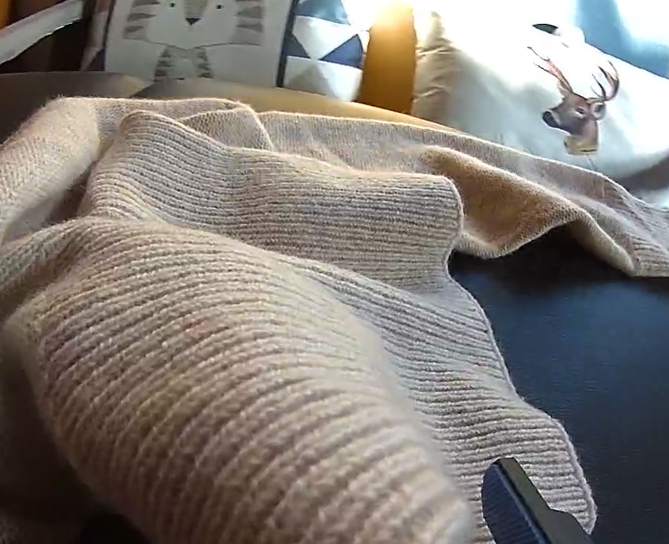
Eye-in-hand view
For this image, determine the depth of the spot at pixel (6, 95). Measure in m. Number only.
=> 0.334
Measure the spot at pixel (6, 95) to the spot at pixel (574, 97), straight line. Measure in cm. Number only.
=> 72.7
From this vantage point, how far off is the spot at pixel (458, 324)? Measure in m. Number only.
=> 0.179
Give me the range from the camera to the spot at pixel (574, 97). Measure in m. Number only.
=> 0.623
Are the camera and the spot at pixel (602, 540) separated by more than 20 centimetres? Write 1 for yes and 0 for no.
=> 0
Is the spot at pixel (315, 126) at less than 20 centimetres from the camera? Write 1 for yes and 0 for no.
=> 0
